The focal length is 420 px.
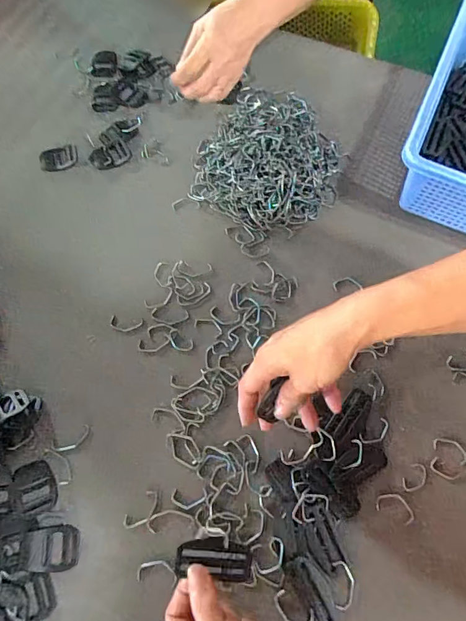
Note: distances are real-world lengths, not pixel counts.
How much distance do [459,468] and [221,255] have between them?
326 mm

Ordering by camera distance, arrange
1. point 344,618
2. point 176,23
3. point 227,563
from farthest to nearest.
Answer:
point 176,23 → point 344,618 → point 227,563

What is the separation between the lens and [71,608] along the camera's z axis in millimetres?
359

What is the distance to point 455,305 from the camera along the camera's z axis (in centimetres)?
27.1

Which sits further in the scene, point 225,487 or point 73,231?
point 73,231

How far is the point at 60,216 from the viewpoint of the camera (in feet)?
1.658

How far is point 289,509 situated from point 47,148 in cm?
50.8

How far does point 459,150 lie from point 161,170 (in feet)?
1.235

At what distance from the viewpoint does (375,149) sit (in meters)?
0.544

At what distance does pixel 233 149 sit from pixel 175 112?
0.111 meters

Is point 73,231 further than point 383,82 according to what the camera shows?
No

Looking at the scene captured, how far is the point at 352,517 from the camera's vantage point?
1.246ft

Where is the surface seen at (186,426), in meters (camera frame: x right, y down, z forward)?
(-0.045, 0.114, 0.412)

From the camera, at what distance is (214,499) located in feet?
1.268

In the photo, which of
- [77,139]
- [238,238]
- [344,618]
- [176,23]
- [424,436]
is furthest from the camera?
[176,23]

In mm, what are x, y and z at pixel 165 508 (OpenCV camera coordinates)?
(-62, 182, 385)

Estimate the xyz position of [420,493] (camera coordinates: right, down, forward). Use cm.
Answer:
(17.5, 17.1, 39.1)

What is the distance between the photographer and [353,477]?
389 mm

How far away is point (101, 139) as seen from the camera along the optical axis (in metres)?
0.546

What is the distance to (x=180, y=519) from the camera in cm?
38.0

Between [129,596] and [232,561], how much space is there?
112 millimetres

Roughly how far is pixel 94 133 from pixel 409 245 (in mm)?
426

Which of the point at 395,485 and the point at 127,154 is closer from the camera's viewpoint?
the point at 395,485
